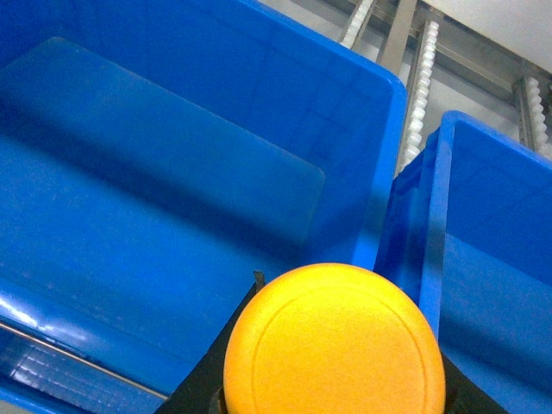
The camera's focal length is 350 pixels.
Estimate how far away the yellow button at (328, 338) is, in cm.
6.5
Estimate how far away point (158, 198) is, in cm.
37.7
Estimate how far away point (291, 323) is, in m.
0.063
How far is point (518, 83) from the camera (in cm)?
85.9
